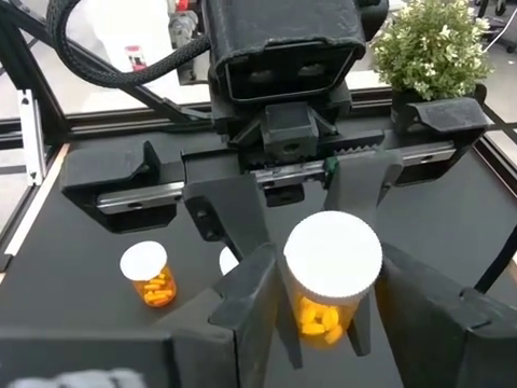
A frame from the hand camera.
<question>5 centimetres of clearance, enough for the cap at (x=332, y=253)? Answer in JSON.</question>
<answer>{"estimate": true}</answer>
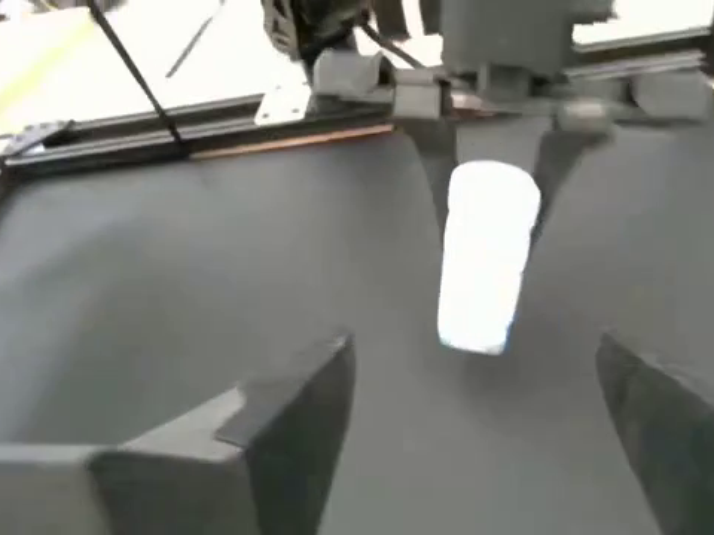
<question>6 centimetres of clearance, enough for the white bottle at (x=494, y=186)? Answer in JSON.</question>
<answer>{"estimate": true}</answer>
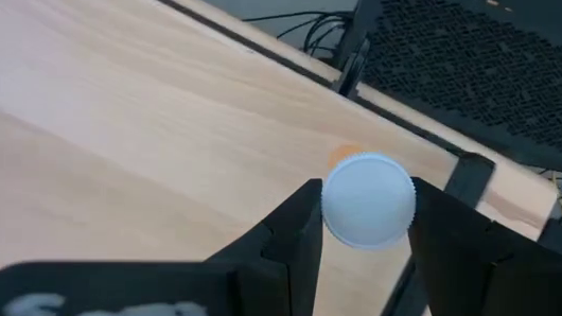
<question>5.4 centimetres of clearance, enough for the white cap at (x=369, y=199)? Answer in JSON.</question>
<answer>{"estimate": true}</answer>
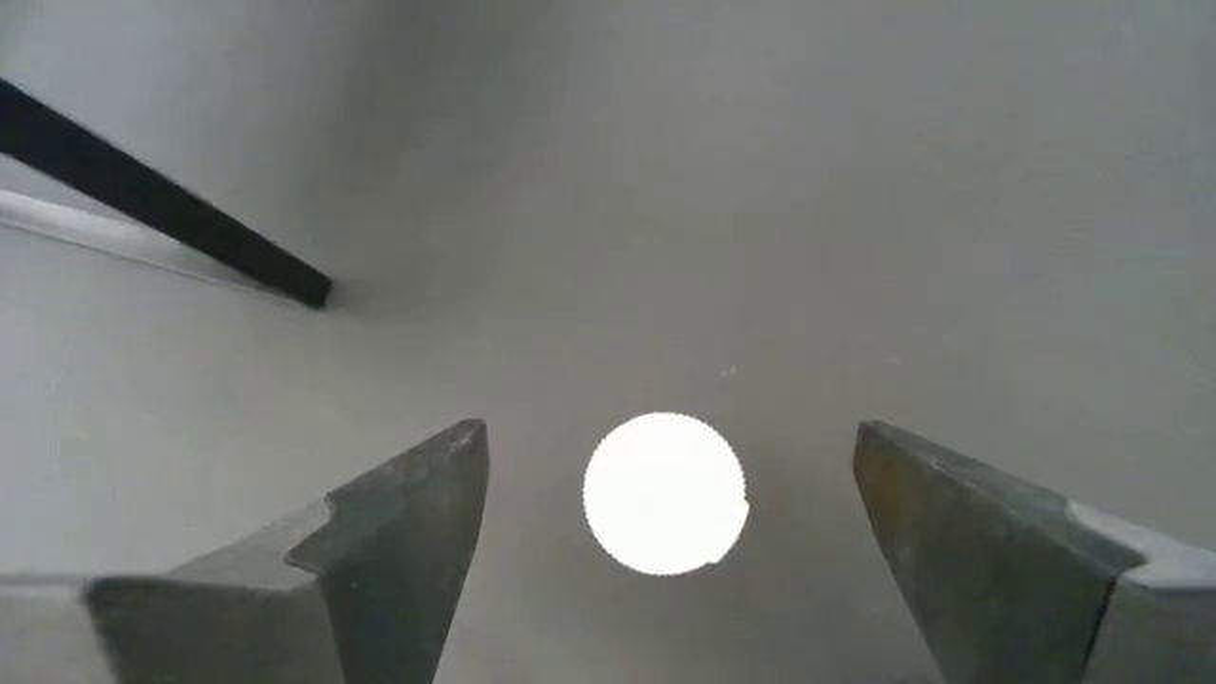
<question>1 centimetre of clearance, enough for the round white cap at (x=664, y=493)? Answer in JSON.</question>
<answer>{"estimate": false}</answer>
